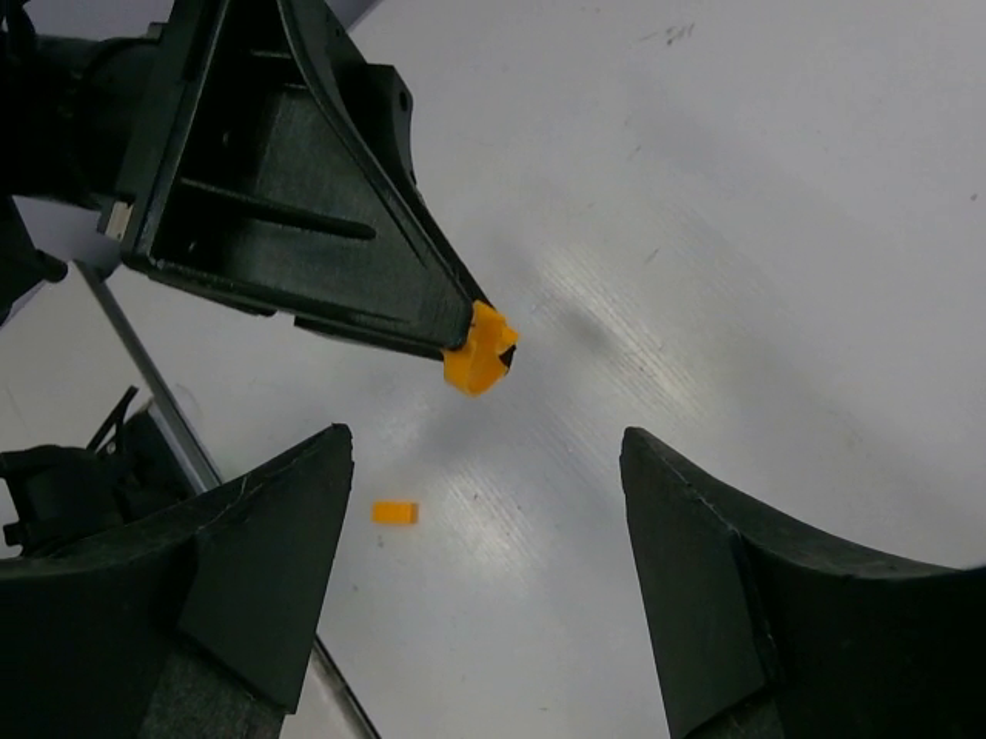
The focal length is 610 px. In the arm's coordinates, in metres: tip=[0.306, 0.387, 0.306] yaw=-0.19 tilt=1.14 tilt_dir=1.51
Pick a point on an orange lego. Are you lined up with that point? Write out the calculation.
Orange lego: at (395, 513)
Spot straight below the gripper: (620, 491)
Offset right in the image ~ -0.168 m
Offset up in the image ~ -0.015 m
Image right, in the arm's axes = (cos(yaw), sin(yaw)) = (cos(-0.19), sin(-0.19)) = (0.982, -0.189)
Image up, in the arm's axes = (-sin(yaw), cos(yaw)) = (0.189, 0.982)
Move = offset right * image right + offset up * image up = -0.168 * (0.982, -0.189) + (-0.015) * (0.189, 0.982) = (-0.168, 0.017) m
Goal = tip + move = (0.306, 0.387) + (-0.168, 0.017) = (0.138, 0.404) m
Length of the move = sqrt((-0.168)**2 + 0.017**2) = 0.169 m
Lined up (within 0.02 m)? 0.169 >= 0.02, so no
